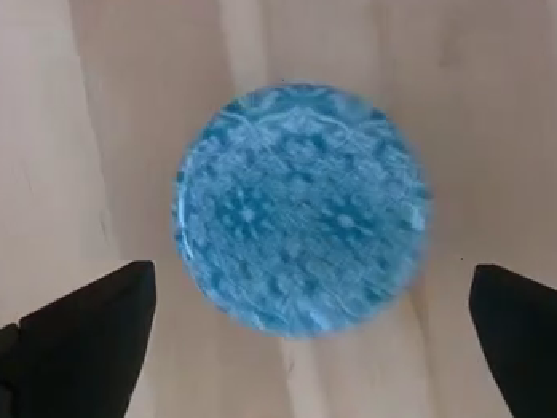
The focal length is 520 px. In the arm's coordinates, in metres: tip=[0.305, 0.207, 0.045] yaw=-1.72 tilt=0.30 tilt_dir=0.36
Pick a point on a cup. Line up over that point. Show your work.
Cup: pixel (300, 206)
Spot straight below the gripper: (313, 272)
Gap right in the picture ≈ -0.002 m
Gap up in the picture ≈ 0.016 m
Picture right, in the arm's axes = (cos(yaw), sin(yaw)) = (cos(-1.72), sin(-1.72)) = (-0.149, -0.989)
Picture up, in the arm's axes = (-sin(yaw), cos(yaw)) = (0.989, -0.149)
Move = gap right * picture right + gap up * picture up = -0.002 * (-0.149, -0.989) + 0.016 * (0.989, -0.149) = (0.016, 0.000) m
Target = tip + move = (0.305, 0.207) + (0.016, 0.000) = (0.321, 0.207) m
Distance to move = sqrt(0.016^2 + 0.000^2) = 0.016 m
Lined up before the move (within 0.02 m)? 0.016 < 0.02, so yes
